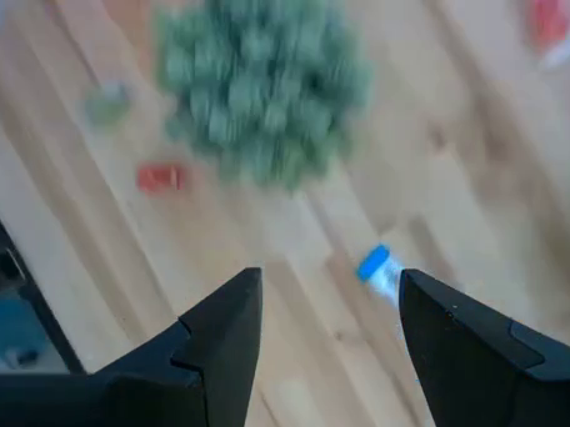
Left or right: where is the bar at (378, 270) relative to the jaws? right
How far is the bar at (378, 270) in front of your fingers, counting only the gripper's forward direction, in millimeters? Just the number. 229
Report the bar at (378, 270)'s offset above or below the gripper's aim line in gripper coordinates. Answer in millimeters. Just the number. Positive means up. -112
